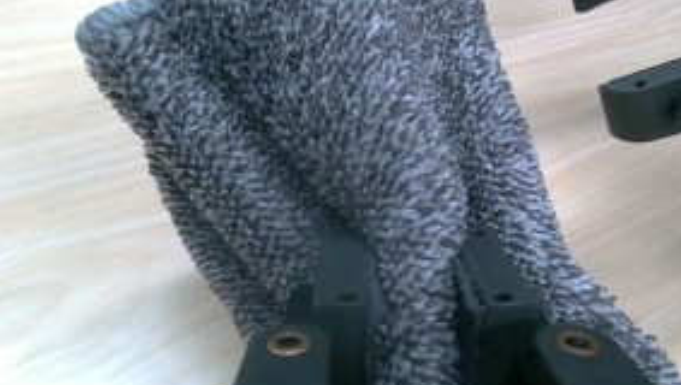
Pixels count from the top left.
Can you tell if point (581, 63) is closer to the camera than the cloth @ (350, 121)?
nope
